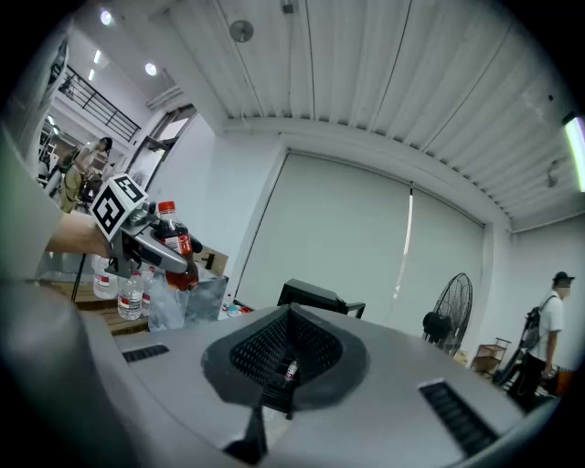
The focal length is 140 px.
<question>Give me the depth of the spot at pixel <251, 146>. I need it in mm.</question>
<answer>roughly 1546 millimeters</answer>
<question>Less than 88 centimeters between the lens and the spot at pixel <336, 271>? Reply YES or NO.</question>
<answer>NO</answer>
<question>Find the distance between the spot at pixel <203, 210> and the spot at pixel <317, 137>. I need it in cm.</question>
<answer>roughly 160.1 centimeters</answer>
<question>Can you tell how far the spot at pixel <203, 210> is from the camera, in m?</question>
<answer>roughly 1.472 meters</answer>
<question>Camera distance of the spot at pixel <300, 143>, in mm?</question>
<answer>roughly 1517 millimeters</answer>
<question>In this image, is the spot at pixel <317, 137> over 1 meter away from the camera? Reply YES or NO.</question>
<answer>YES</answer>
